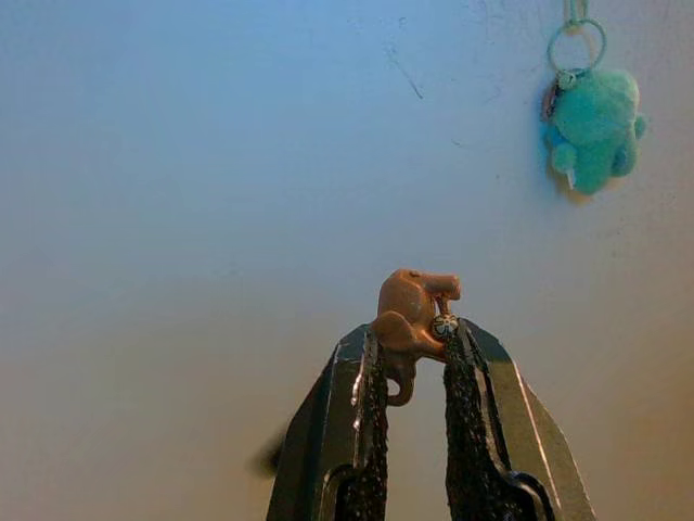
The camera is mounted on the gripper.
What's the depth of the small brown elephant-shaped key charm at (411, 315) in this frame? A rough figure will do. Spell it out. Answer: Eleven centimetres
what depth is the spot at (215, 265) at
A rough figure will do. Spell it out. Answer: Twenty-eight centimetres
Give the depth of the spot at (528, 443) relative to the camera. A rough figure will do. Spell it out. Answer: Seven centimetres
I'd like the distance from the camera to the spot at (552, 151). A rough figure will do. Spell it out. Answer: Thirty-three centimetres
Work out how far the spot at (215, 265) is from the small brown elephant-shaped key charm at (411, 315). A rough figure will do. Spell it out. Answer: Twenty centimetres
